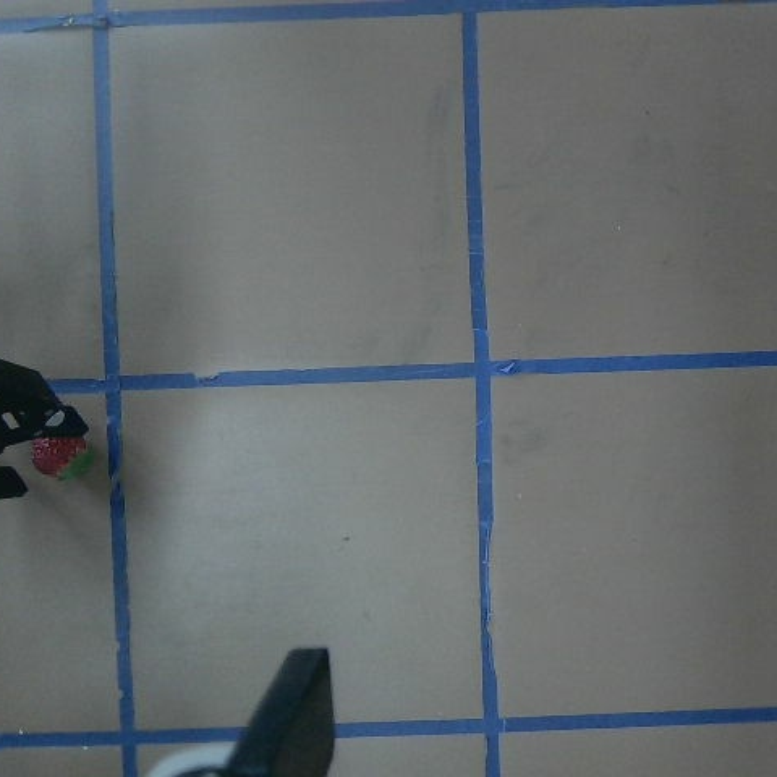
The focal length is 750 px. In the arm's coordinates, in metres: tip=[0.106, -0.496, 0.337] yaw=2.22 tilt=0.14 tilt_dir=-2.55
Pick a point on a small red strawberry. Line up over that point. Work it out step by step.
Small red strawberry: pixel (59, 457)
Where the gripper would land: (519, 495)
Gap right in the picture ≈ -0.288 m
Gap up in the picture ≈ 0.034 m
Picture right, in the arm's axes = (cos(yaw), sin(yaw)) = (cos(2.22), sin(2.22)) = (-0.605, 0.797)
Picture up, in the arm's axes = (-sin(yaw), cos(yaw)) = (-0.797, -0.605)
Move = gap right * picture right + gap up * picture up = -0.288 * (-0.605, 0.797) + 0.034 * (-0.797, -0.605) = (0.147, -0.250) m
Goal = tip + move = (0.106, -0.496) + (0.147, -0.250) = (0.253, -0.746) m
Length of the move = sqrt(0.147^2 + (-0.250)^2) = 0.290 m
Lined up already (within 0.02 m)? 0.290 >= 0.02, so no
